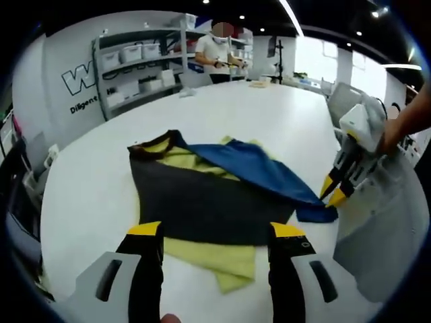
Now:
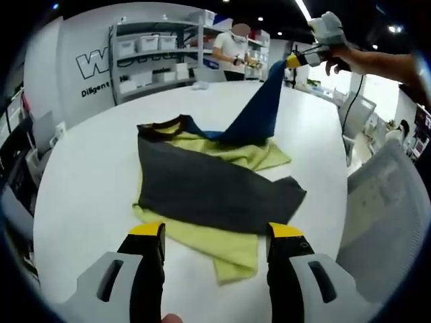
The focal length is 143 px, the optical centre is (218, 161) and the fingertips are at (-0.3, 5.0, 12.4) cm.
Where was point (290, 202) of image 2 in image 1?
[284, 208]
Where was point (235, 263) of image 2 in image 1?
[234, 274]
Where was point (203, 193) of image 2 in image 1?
[199, 210]
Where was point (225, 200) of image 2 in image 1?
[221, 215]
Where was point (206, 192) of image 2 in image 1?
[201, 209]
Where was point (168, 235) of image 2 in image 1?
[170, 253]
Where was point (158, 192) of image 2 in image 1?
[156, 212]
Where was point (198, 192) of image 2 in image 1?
[194, 209]
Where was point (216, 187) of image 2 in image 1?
[211, 203]
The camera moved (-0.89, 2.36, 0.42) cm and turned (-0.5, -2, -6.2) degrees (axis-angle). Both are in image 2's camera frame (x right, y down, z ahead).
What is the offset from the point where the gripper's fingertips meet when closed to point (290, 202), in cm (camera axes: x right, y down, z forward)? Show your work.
Match in image 1: (284, 208)
Lens distortion: too large to triangulate
Depth: about 20.4 cm
Right of the camera: about 11.6 cm
Down from the camera: about 6.6 cm
Offset = (right, down, depth) - fingertips = (11.6, 6.6, 20.4) - (-0.3, 5.0, 12.4) = (11.9, 1.6, 8.0) cm
Between the fingers? no
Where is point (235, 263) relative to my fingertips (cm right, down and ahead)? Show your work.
Match in image 1: (234, 274)
Lens distortion: too large to triangulate
Depth: about 13.4 cm
Right of the camera: about 2.0 cm
Down from the camera: about 11.8 cm
Offset = (right, down, depth) - fingertips = (2.0, 11.8, 13.4) - (-0.3, 5.0, 12.4) = (2.3, 6.8, 1.0) cm
Between the fingers? no
